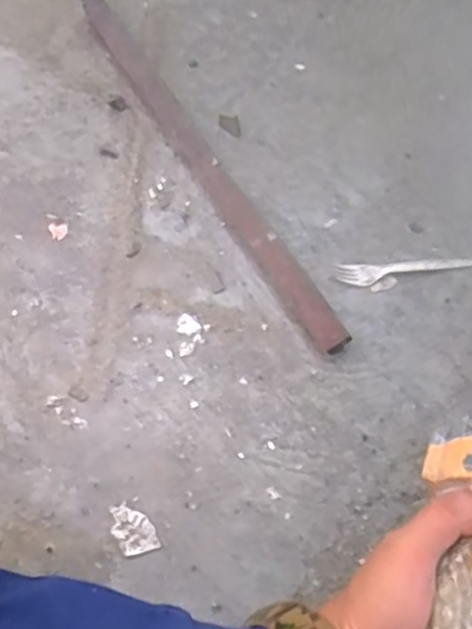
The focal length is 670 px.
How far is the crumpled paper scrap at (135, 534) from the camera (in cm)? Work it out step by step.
Edges: (122, 503), (141, 555)
True span ~ 4.9 cm
Span in the image = sqrt((141 - 122)**2 + (555 - 503)**2) = 55 px
Depth = focal length * true span / span in the image = 670 * 4.9 / 55 = 59.7 cm
